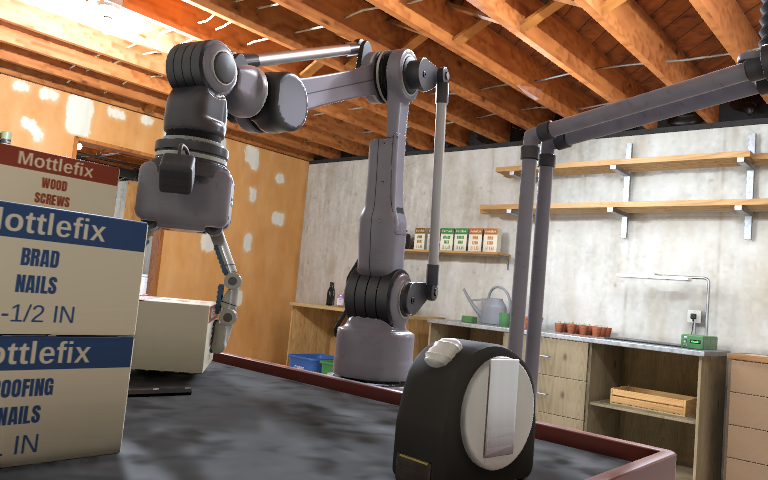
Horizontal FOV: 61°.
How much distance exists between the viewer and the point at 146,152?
5.653 meters

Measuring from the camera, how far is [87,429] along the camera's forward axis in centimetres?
29.4

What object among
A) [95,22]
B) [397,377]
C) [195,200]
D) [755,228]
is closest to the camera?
[195,200]

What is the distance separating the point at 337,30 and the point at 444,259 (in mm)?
2758

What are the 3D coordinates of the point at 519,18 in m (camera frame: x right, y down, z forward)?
(0.675, -1.103, 3.233)

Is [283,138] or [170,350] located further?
[283,138]

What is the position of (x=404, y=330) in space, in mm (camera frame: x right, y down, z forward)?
(29, 126, 906)

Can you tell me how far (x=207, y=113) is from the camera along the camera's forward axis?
567 mm

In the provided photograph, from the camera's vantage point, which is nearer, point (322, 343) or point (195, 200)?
point (195, 200)

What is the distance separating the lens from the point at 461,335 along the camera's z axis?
17.620 feet

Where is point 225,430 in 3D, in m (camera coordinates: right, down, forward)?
(-0.091, 0.109, 0.372)

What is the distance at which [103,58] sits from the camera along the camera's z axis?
4564 millimetres

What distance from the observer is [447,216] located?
5.783 metres

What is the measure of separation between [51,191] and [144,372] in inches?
6.90

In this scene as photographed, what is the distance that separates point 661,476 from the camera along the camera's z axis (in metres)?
0.358

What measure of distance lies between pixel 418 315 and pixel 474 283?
552 mm

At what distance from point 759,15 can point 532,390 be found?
373.8cm

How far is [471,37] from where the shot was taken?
11.960ft

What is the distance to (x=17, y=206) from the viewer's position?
0.888ft

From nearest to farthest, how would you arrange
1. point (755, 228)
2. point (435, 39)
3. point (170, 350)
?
point (170, 350) → point (435, 39) → point (755, 228)

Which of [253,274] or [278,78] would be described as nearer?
[278,78]

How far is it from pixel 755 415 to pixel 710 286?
0.932m

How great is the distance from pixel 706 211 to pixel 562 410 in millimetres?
1632
